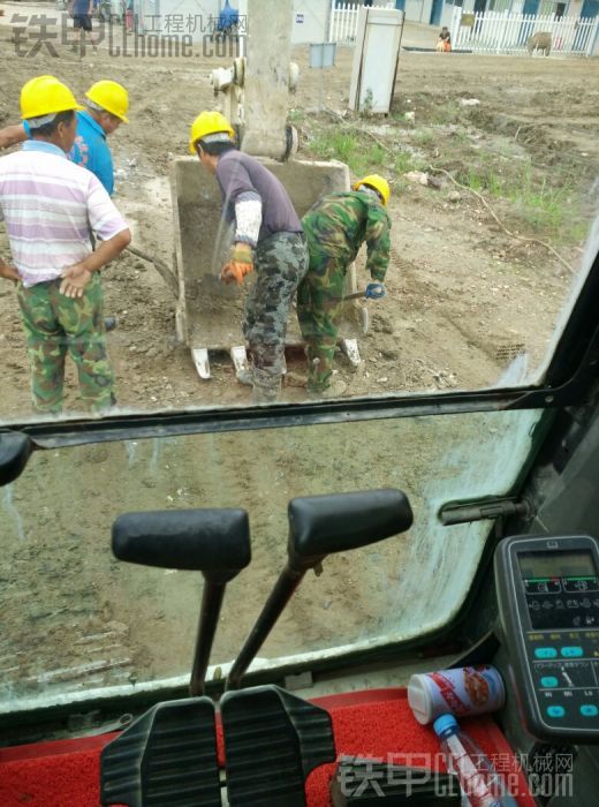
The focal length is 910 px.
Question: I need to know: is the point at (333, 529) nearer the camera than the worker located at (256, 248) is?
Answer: Yes

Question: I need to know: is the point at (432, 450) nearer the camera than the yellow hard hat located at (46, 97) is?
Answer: Yes

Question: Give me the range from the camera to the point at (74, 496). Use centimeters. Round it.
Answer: 278cm

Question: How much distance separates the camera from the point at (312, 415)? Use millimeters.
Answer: 2687mm

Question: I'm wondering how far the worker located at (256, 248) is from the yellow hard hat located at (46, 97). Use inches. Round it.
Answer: 54in

